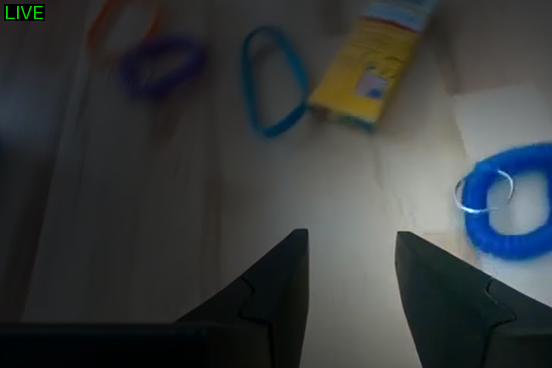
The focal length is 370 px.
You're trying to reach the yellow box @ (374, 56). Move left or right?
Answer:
Right.
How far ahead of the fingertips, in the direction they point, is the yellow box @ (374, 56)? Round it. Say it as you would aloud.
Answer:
Eleven centimetres.
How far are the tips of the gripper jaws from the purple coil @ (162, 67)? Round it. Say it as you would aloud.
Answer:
Eighteen centimetres.
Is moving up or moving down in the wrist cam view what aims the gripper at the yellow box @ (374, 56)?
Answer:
Up.
